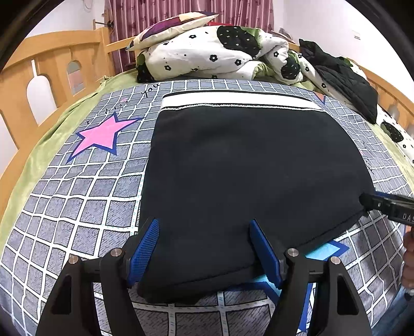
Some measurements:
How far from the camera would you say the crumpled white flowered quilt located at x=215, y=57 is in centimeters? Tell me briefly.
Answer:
It's 41.4 centimetres away.
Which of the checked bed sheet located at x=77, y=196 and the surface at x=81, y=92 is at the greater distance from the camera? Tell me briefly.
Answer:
I'd go with the surface at x=81, y=92.
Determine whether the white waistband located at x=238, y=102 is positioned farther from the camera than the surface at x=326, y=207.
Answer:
yes
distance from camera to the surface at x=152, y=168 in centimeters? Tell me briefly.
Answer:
Estimated at 16.8 centimetres.
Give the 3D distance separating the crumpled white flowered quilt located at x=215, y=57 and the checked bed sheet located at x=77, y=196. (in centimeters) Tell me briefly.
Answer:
Just about 53.9 centimetres.
